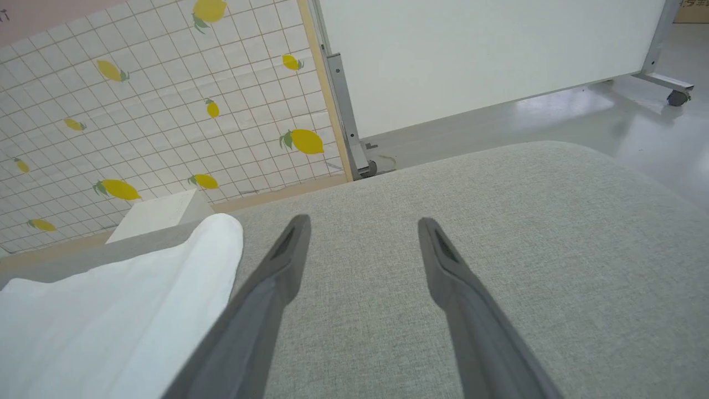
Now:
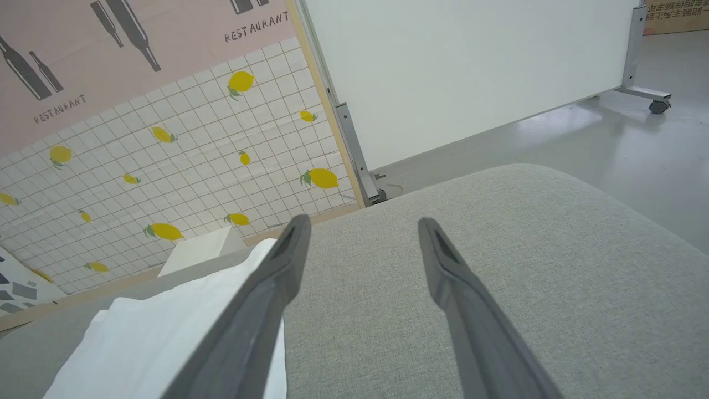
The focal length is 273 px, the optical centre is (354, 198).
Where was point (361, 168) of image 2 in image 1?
[351, 135]
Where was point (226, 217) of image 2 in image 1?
[190, 178]
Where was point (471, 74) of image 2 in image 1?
[485, 36]
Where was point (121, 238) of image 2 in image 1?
[67, 194]
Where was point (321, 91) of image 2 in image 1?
[310, 32]
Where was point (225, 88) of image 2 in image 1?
[189, 16]
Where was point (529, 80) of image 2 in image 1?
[548, 51]
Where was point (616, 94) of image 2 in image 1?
[633, 80]
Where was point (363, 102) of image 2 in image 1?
[360, 56]
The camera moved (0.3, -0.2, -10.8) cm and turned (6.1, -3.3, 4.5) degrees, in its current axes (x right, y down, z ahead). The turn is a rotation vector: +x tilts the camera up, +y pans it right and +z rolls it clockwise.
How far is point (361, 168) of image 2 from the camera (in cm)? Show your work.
In image 1: (351, 135)
Lens distortion: small
Without the rotation = (351, 135) rotated by (-6.1, 3.3, -4.5) degrees = (363, 165)
Shift in y = 165 - 168 = -3 px, too small to triangulate
Depth ≈ 109.4 cm
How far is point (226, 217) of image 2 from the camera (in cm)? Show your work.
In image 1: (190, 178)
Lens distortion: small
Without the rotation = (190, 178) rotated by (-6.1, 3.3, -4.5) degrees = (211, 219)
Shift in x = 211 - 226 = -15 px
Pixels from centre = 211 - 354 = -143 px
Depth = (focal length · move right - pixels from centre · move ahead) / shift = (273 · 0.3 - (-143) · (-10.8)) / (-15) = (81.9 - 1544.4) / (-15) = -1462.5 / (-15) = 97.5 cm
